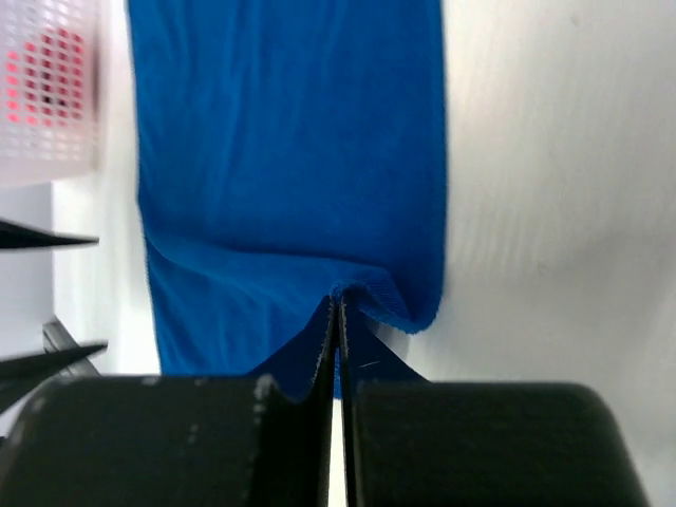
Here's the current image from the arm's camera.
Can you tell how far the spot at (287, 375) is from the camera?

Roughly 0.080 m.

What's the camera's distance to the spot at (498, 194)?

Roughly 0.143 m.

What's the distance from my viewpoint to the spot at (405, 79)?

Roughly 0.168 m.

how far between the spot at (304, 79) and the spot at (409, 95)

Roughly 0.065 m.

